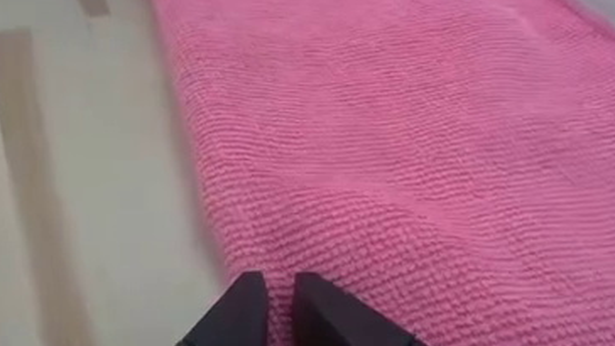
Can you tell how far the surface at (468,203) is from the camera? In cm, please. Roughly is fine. 14
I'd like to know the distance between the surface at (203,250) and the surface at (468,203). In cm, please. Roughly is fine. 7
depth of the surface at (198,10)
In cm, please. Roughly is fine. 19
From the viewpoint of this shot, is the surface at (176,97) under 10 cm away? No.
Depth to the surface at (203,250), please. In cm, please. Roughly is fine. 12
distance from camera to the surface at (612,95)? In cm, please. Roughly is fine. 19
